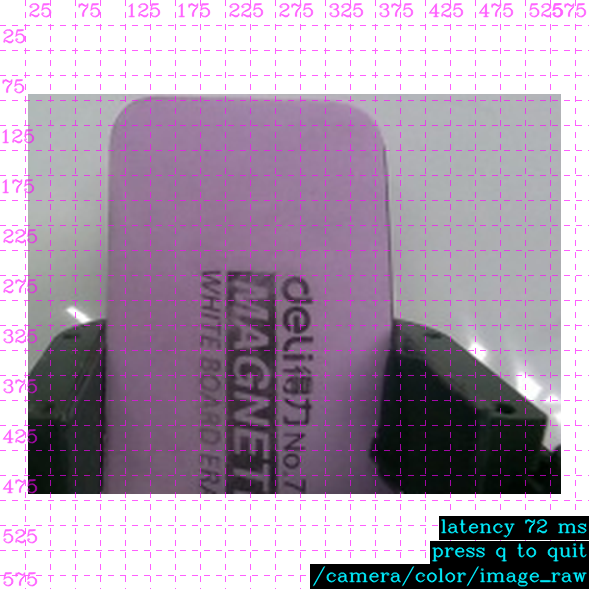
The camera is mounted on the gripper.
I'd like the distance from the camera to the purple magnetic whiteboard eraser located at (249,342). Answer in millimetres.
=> 93
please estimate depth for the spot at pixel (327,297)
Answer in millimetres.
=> 98
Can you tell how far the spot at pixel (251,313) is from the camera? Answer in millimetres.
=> 94
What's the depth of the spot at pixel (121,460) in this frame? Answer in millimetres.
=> 87
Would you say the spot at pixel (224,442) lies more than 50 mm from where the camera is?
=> yes
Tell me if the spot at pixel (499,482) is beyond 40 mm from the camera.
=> yes
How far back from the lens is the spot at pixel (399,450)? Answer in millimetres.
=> 93
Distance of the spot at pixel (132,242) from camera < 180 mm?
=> yes
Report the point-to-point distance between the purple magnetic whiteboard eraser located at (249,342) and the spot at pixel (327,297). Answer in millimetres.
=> 16
